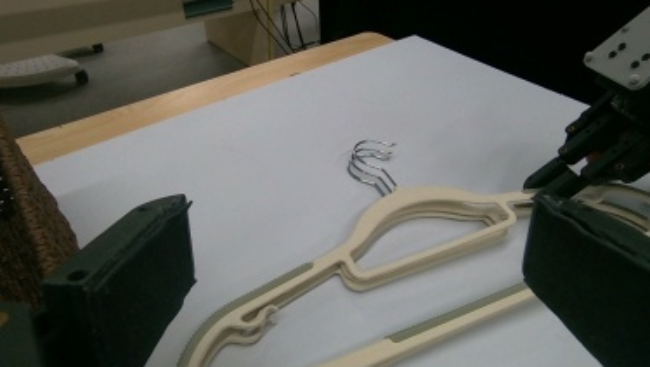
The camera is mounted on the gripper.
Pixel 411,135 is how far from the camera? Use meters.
around 0.447 meters
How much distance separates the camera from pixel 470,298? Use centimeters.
around 28.6 centimeters
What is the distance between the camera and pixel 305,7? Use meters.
around 1.976 meters
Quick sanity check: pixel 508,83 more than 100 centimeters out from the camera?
no
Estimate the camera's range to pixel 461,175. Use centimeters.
around 39.8 centimeters
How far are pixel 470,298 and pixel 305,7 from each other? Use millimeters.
around 1980 millimeters
